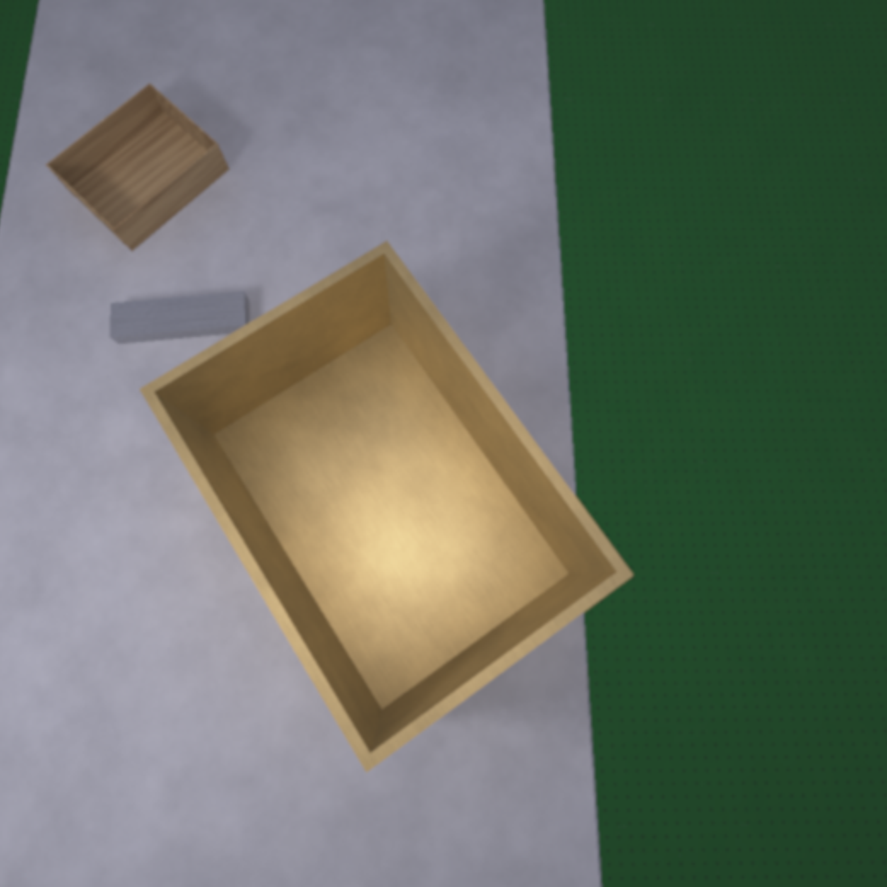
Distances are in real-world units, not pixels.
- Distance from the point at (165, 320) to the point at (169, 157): 17.8 cm
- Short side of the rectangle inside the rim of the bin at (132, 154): 9.2 cm
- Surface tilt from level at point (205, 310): 0 degrees
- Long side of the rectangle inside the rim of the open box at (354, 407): 26.0 cm
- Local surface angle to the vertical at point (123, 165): 90 degrees
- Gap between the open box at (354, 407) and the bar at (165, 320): 6.0 cm
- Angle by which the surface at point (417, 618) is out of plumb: 90 degrees
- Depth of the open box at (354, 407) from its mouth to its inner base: 12.6 cm
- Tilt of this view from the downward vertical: 12 degrees
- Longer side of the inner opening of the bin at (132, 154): 11.9 cm
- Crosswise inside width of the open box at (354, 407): 18.0 cm
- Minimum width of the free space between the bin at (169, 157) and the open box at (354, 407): 19.0 cm
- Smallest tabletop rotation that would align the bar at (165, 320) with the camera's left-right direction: 6 degrees
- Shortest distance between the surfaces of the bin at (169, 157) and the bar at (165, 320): 5.8 cm
